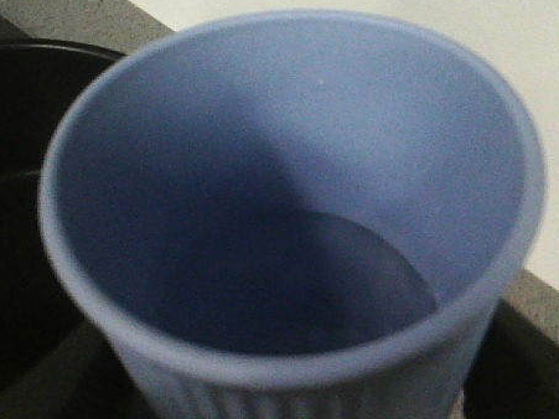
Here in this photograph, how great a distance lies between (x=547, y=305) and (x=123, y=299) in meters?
0.387

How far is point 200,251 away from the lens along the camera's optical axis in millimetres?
150

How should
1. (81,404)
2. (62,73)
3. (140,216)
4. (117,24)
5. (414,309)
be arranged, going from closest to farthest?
(81,404) → (140,216) → (414,309) → (62,73) → (117,24)

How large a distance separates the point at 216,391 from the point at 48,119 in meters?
0.263

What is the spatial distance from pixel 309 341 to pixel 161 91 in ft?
0.255

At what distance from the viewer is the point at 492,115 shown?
11.5 centimetres

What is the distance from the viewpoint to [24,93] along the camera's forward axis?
0.988 ft

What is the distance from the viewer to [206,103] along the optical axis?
0.136 metres

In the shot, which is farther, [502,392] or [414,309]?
[414,309]

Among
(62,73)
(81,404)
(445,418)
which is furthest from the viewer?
(62,73)

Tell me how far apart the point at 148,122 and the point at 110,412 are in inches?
2.22

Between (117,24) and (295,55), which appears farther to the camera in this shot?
(117,24)

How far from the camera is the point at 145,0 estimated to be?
54.4cm

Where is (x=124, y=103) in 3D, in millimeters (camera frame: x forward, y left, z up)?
(120, 31, 21)

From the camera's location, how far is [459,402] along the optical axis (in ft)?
0.256

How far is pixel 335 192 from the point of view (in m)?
0.157

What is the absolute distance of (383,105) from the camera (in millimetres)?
137

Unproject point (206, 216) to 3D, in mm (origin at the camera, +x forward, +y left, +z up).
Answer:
(149, 18, -2)

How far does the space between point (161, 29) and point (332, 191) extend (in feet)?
1.421

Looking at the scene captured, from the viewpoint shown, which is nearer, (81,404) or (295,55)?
(81,404)

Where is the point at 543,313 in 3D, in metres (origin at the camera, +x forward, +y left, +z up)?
(0.428, -0.186, -0.073)

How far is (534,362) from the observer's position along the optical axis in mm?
93

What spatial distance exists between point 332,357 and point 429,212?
67mm
